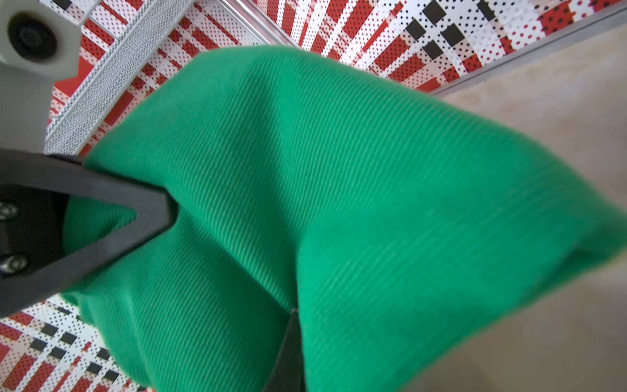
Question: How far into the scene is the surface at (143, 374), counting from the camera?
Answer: Looks like 10.2 centimetres.

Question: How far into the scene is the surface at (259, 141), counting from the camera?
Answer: Looks like 8.8 centimetres.

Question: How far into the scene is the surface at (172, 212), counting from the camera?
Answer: Looks like 10.0 centimetres.

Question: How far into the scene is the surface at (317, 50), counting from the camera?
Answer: Looks like 42.6 centimetres.

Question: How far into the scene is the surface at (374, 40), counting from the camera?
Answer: Looks like 33.1 centimetres.

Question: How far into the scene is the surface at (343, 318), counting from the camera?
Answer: Looks like 6.6 centimetres.

